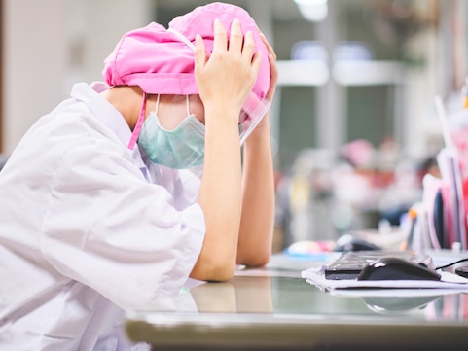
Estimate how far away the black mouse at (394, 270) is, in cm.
192.8
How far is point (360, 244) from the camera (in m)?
2.867
